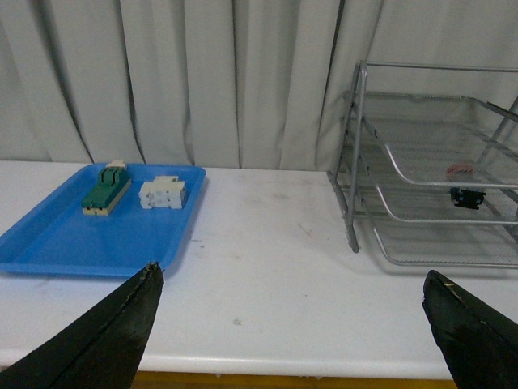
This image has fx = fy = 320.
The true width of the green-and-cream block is 0.053m.
